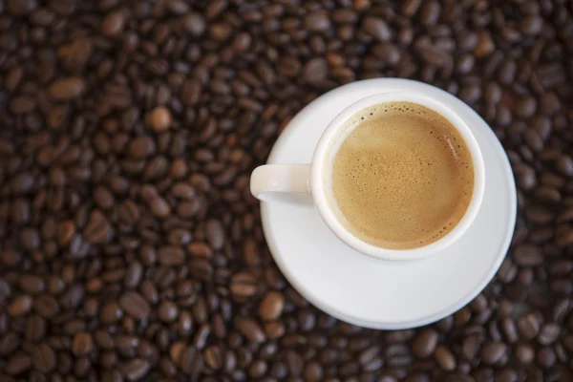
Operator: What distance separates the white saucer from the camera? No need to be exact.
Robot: 0.39 metres
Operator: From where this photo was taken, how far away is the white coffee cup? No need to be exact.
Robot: 0.34 metres
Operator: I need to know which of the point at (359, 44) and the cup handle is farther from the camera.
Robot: the point at (359, 44)
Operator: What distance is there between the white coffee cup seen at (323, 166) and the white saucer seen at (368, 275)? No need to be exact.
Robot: 0.07 metres
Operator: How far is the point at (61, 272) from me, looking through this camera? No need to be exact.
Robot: 0.43 metres
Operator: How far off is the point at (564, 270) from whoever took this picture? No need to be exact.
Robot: 0.42 metres
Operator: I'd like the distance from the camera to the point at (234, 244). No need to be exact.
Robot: 0.43 metres
